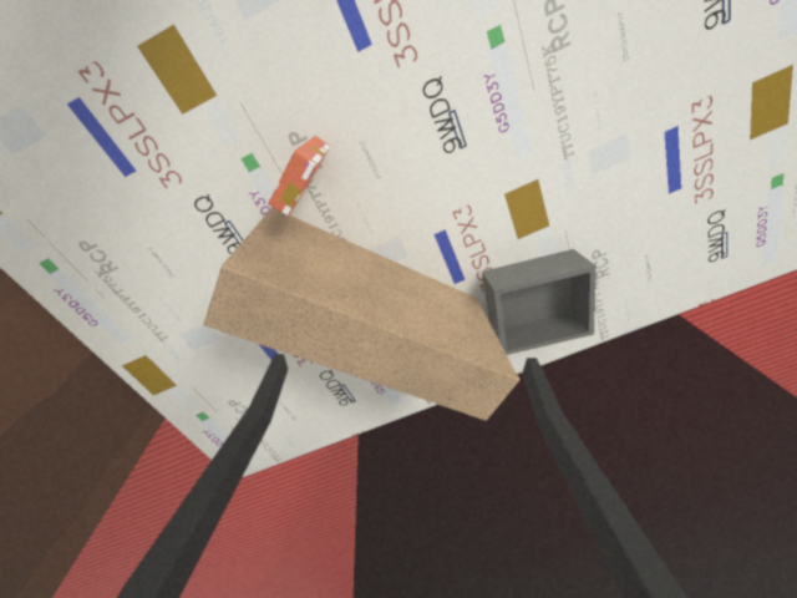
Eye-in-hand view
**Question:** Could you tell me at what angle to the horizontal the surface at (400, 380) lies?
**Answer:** 0°

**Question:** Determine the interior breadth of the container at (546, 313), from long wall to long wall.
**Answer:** 6.1 cm

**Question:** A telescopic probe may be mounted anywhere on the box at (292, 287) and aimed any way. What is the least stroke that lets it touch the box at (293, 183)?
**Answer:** 3.0 cm

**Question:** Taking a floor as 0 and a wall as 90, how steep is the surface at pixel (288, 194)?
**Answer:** 0°

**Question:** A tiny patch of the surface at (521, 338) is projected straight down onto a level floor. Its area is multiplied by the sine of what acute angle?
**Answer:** 0°

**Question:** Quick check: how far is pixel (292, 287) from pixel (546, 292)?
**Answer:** 24.2 cm

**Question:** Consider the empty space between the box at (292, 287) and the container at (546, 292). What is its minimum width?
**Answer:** 0.9 cm

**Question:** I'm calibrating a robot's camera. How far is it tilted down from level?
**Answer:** 61°

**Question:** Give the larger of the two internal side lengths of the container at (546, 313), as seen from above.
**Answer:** 7.5 cm

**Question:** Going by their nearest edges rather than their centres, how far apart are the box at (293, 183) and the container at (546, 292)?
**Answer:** 16.5 cm

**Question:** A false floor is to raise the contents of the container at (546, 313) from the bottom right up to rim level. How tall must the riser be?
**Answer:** 3.3 cm

